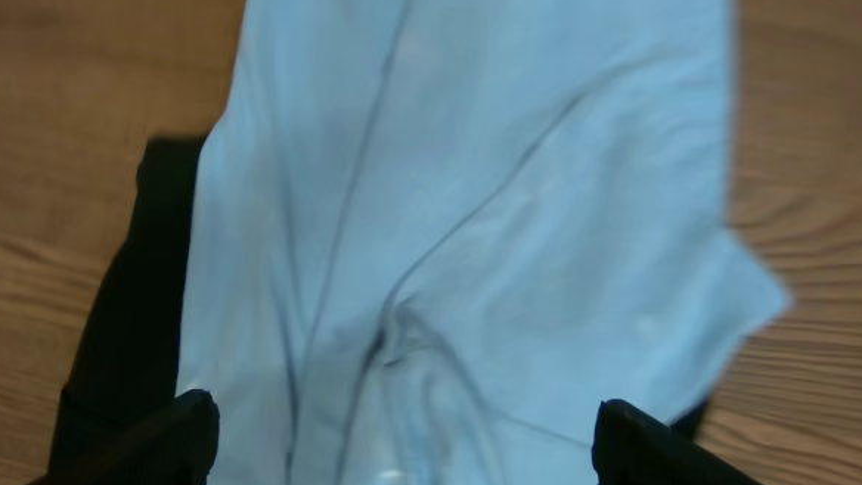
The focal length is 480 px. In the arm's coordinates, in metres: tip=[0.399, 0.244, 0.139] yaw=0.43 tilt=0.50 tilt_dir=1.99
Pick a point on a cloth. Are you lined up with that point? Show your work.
Cloth: at (471, 267)
Where the gripper would land: (403, 333)
Offset right in the picture ≈ 0.031 m
Offset up in the picture ≈ 0.030 m
Picture right, in the arm's axes = (cos(yaw), sin(yaw)) = (cos(0.43), sin(0.43)) = (0.909, 0.417)
Picture up, in the arm's axes = (-sin(yaw), cos(yaw)) = (-0.417, 0.909)
Move = offset right * picture right + offset up * picture up = 0.031 * (0.909, 0.417) + 0.030 * (-0.417, 0.909) = (0.016, 0.040) m
New position = tip + move = (0.399, 0.244) + (0.016, 0.040) = (0.415, 0.284) m
Distance to move = sqrt(0.016^2 + 0.040^2) = 0.043 m
Lined up (within 0.02 m)? 0.043 >= 0.02, so no
